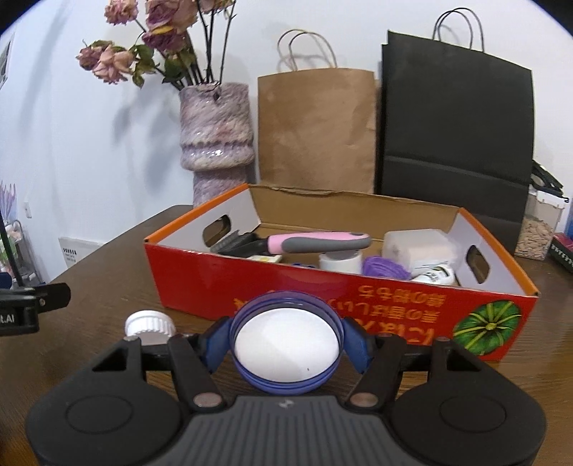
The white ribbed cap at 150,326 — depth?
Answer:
6.8 inches.
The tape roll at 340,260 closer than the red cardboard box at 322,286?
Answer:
No.
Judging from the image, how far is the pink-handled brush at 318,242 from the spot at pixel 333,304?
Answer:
4.4 inches.
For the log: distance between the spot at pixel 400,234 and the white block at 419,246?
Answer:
1.3 inches.
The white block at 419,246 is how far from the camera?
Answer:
10.8 inches.
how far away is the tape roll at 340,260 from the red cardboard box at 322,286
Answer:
3.7 inches.
